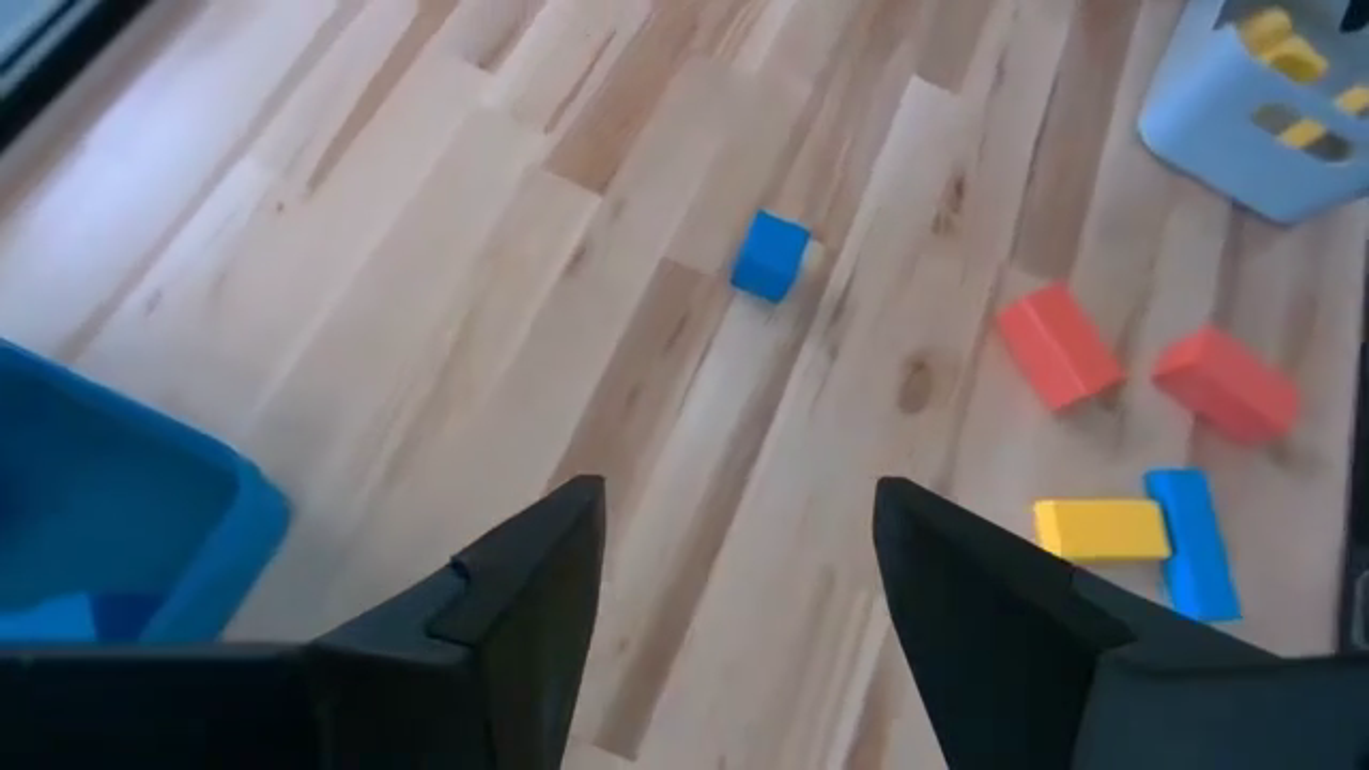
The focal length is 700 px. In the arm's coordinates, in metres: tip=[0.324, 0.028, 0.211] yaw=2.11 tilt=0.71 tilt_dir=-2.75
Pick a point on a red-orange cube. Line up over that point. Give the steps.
Red-orange cube: at (1057, 349)
Where the gripper would land: (651, 598)
Offset right in the image ≈ 0.208 m
Offset up in the image ≈ 0.124 m
Image right, in the arm's axes = (cos(yaw), sin(yaw)) = (cos(2.11), sin(2.11)) = (-0.513, 0.858)
Image up, in the arm's axes = (-sin(yaw), cos(yaw)) = (-0.858, -0.513)
Move = offset right * image right + offset up * image up = 0.208 * (-0.513, 0.858) + 0.124 * (-0.858, -0.513) = (-0.213, 0.115) m
New position = tip + move = (0.324, 0.028) + (-0.213, 0.115) = (0.111, 0.143) m
Length of the move = sqrt((-0.213)^2 + 0.115^2) = 0.242 m
Already lined up (within 0.02 m)? 0.242 >= 0.02, so no
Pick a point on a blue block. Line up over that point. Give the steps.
Blue block: at (766, 266)
Where the gripper would land: (651, 598)
Offset right in the image ≈ 0.053 m
Offset up in the image ≈ 0.159 m
Image right, in the arm's axes = (cos(yaw), sin(yaw)) = (cos(2.11), sin(2.11)) = (-0.513, 0.858)
Image up, in the arm's axes = (-sin(yaw), cos(yaw)) = (-0.858, -0.513)
Move = offset right * image right + offset up * image up = 0.053 * (-0.513, 0.858) + 0.159 * (-0.858, -0.513) = (-0.164, -0.036) m
New position = tip + move = (0.324, 0.028) + (-0.164, -0.036) = (0.160, -0.008) m
Length of the move = sqrt((-0.164)^2 + (-0.036)^2) = 0.168 m
Already lined up (within 0.02 m)? 0.168 >= 0.02, so no
